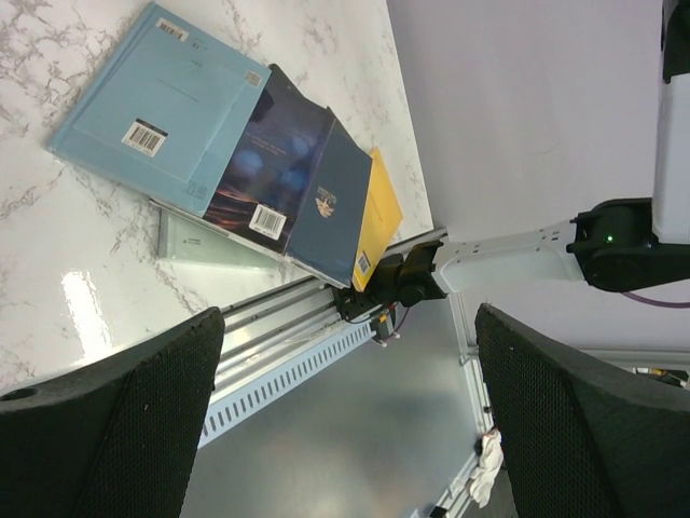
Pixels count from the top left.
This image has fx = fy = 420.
Question: Say whether the arm needs to shift left or right to align with the navy book at pixel x=291, y=193.
Answer: left

Question: From the camera, how far is the navy book at pixel x=291, y=193 in inches? A rough figure will do.
Answer: 20 inches

